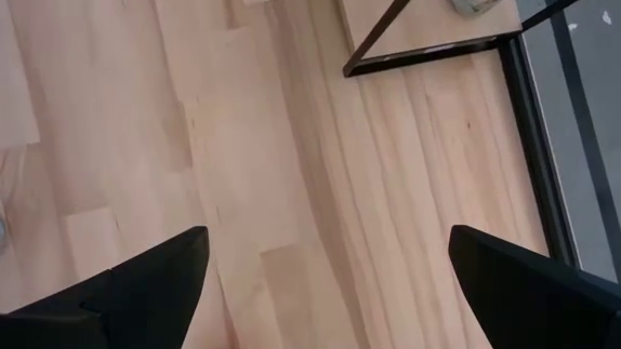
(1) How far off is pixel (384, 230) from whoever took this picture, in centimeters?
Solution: 40.1 centimeters
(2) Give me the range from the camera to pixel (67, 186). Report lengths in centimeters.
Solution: 34.2 centimeters
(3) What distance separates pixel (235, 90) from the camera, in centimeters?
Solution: 37.9 centimeters
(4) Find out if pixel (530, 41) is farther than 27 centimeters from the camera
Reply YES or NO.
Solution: YES
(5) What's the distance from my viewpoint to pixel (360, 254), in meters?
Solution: 0.395 meters
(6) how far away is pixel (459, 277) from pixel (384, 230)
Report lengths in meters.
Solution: 0.303 meters
